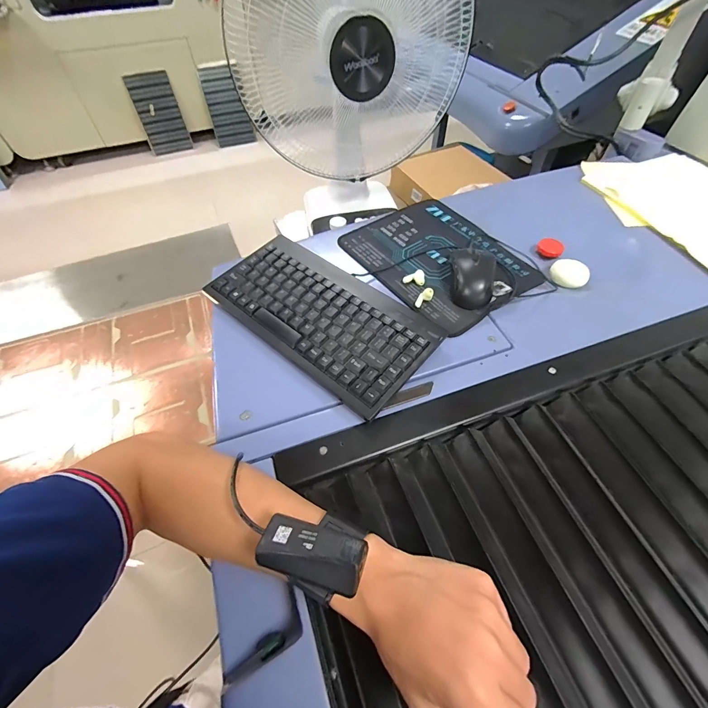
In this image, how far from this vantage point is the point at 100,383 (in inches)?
27.19

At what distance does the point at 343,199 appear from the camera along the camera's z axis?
1.015m

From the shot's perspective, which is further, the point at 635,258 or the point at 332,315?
the point at 635,258

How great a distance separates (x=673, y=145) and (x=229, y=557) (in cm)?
102.7

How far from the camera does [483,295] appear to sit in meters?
0.462

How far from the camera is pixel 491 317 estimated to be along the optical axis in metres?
0.456

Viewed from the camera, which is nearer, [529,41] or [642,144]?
[642,144]

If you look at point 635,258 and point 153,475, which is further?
point 635,258

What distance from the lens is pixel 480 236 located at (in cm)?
55.7

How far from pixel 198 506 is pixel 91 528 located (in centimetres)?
7.3

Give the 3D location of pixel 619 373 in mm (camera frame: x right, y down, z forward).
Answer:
(312, 23, 411)

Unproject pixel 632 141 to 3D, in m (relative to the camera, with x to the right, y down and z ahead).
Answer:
(0.551, -0.421, 0.693)

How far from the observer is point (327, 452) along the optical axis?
0.354 meters

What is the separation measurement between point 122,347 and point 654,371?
907 millimetres

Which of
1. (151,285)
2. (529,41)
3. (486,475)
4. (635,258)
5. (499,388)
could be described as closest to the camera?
(486,475)

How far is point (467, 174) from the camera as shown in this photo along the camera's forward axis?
1.087 metres

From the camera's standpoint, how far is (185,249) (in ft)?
3.331

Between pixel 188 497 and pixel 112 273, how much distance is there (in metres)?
0.907

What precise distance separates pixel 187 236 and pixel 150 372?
0.495m

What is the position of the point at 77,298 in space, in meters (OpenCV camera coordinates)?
(-0.730, -0.145, 0.925)

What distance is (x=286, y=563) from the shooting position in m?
0.226

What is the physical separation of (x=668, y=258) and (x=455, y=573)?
0.564m

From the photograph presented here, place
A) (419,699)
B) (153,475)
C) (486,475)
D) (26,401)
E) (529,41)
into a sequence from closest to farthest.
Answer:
(419,699)
(153,475)
(486,475)
(26,401)
(529,41)
